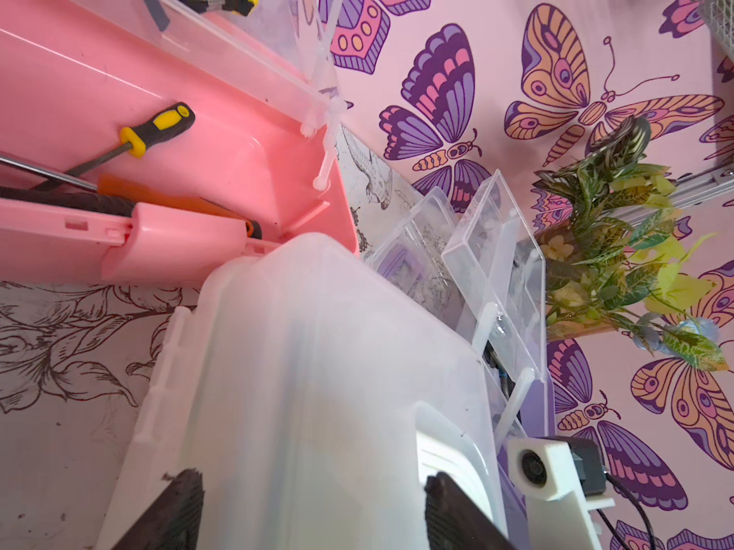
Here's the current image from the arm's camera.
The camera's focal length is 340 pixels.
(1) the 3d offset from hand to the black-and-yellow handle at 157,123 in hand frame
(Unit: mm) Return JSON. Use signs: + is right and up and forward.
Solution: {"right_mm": -106, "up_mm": 82, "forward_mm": 188}
